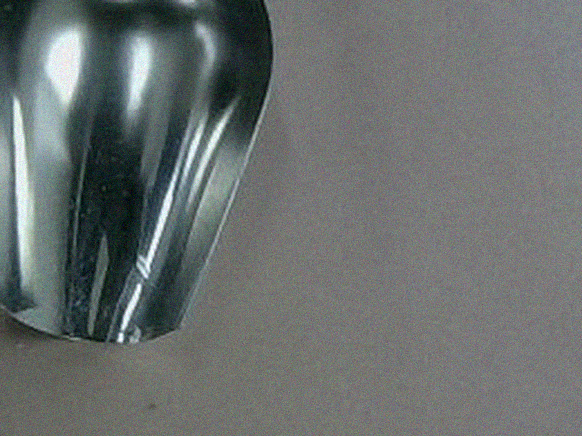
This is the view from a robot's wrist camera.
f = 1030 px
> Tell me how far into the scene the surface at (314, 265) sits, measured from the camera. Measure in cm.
37.9 centimeters
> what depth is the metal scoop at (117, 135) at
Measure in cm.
35.1 centimeters
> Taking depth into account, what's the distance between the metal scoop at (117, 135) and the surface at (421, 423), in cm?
15.1 centimeters
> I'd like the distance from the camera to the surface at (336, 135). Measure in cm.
38.4 centimeters
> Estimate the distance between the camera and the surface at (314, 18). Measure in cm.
38.7 centimeters
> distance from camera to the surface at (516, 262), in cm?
38.5 centimeters
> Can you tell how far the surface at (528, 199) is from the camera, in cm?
38.8 centimeters
